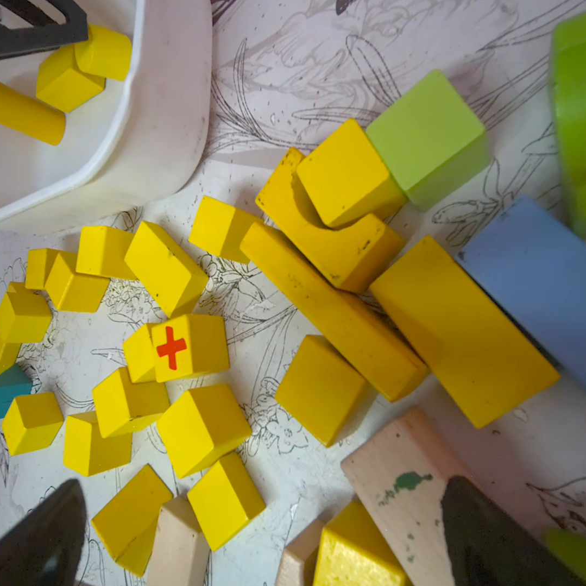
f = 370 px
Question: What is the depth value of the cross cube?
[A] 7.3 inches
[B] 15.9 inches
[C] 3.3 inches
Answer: A

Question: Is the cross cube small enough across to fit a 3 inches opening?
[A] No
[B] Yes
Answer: B

